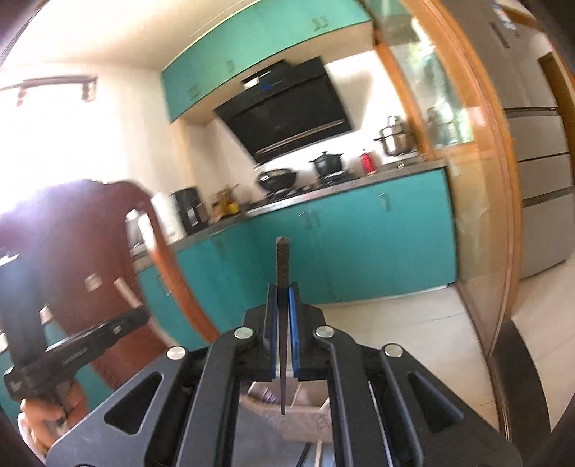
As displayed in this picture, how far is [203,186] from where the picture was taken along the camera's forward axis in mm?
1808

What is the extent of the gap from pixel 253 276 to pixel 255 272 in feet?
0.118

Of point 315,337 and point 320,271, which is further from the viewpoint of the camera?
point 320,271

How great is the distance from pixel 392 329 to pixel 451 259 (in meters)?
0.551

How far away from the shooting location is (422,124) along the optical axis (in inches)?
45.00

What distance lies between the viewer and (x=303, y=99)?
4.417 ft

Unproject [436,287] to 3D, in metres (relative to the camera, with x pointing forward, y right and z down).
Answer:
(1.134, 0.962, 0.346)

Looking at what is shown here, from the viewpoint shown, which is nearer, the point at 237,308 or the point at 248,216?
the point at 237,308

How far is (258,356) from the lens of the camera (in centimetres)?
7.4

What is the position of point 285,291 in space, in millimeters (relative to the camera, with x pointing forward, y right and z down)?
(122, 1, 33)

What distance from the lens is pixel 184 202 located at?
1.293m

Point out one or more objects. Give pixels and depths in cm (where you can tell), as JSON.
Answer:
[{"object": "basket", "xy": [302, 417], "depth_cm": 25.0}, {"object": "dark chopstick", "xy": [283, 262]}]

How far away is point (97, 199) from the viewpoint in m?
0.281

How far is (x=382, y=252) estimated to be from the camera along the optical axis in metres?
1.209

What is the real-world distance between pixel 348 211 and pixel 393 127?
706 millimetres

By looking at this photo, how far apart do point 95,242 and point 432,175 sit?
1.354 metres

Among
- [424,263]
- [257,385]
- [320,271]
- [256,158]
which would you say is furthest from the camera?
[256,158]

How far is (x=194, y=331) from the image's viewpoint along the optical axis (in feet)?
2.964
